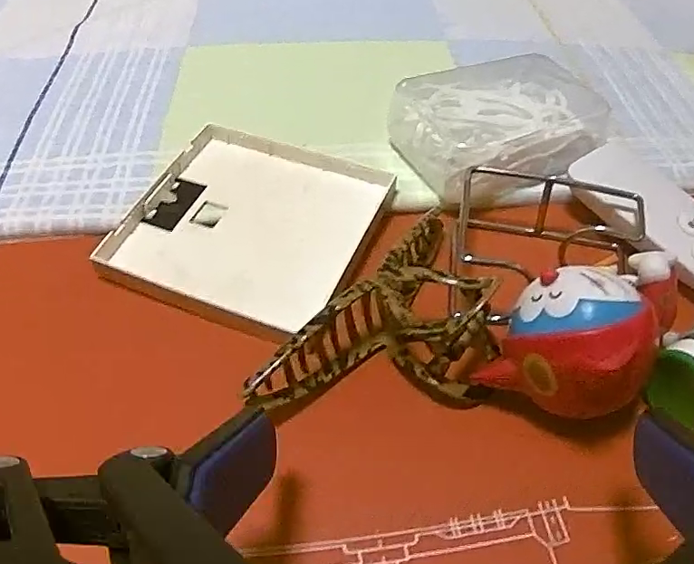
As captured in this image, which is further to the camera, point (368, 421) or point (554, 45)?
point (554, 45)

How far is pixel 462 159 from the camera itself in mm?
257

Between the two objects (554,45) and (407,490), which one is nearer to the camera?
(407,490)

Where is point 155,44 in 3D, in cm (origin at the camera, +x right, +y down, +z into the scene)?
(-11.1, -13.0, 35.4)

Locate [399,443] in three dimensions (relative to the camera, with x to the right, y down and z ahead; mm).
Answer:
(15, 48, 196)

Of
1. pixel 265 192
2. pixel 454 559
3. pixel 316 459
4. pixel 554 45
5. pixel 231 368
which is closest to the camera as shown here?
pixel 454 559

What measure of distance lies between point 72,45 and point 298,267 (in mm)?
225

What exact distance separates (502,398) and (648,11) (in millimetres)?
354

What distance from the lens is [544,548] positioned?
171 mm

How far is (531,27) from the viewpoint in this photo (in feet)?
1.261

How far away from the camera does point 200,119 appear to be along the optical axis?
1.001 ft

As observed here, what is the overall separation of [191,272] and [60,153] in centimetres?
10.6

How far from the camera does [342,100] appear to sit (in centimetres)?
31.9

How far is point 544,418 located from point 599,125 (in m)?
0.142

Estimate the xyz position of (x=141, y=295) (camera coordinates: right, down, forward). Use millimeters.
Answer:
(-73, 5, 233)

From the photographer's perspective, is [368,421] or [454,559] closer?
[454,559]

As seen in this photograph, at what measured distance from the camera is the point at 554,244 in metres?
0.257

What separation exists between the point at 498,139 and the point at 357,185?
0.059 metres

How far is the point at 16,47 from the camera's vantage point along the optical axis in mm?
356

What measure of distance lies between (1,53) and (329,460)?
1.040ft

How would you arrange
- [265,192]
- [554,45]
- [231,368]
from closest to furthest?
1. [231,368]
2. [265,192]
3. [554,45]

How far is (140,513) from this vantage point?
0.084m

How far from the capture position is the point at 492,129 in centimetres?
26.4
